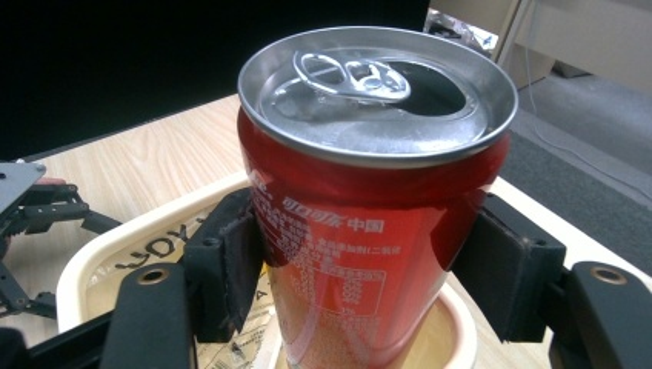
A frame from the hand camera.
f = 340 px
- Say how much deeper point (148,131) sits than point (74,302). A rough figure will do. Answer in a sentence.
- Point (148,131) is farther by 329 millimeters.
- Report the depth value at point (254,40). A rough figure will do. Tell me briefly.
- Estimated at 1049 millimeters.
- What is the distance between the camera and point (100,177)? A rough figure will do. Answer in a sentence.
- It's 418 millimeters away.
